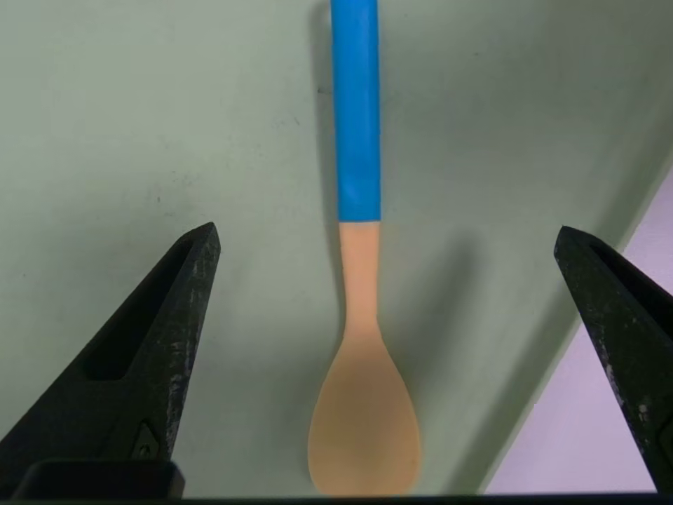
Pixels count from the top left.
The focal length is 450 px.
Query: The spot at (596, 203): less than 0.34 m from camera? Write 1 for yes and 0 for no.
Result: 1
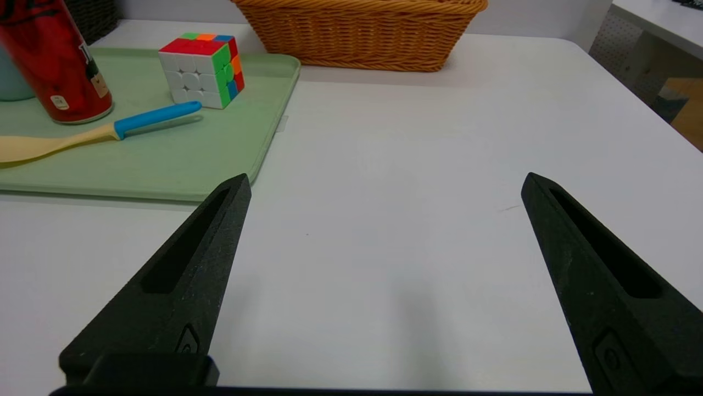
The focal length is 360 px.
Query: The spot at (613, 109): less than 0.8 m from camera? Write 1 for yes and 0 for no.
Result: 1
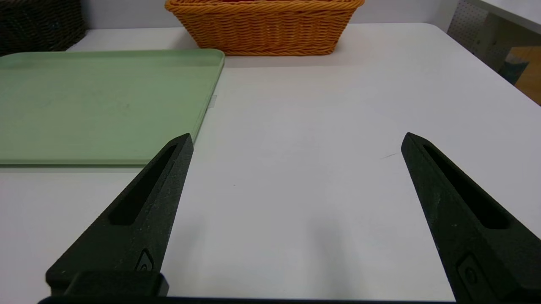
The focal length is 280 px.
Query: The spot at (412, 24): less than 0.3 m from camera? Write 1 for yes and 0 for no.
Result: 0
